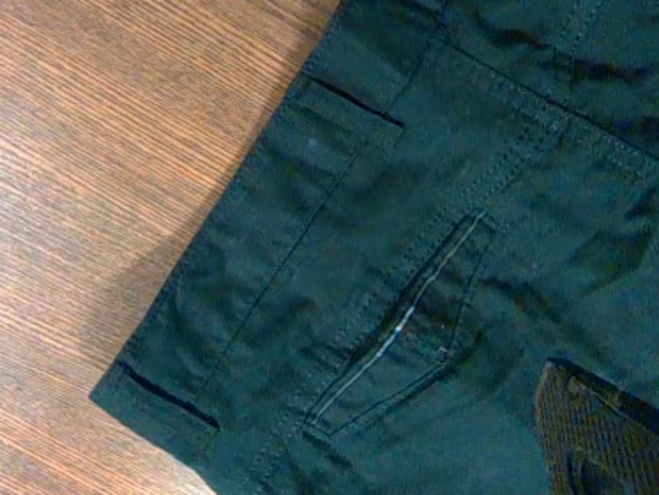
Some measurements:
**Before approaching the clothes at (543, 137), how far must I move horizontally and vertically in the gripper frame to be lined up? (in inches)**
right 5.1in; down 0.8in

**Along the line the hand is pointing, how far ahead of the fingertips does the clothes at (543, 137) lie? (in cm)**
17.6cm

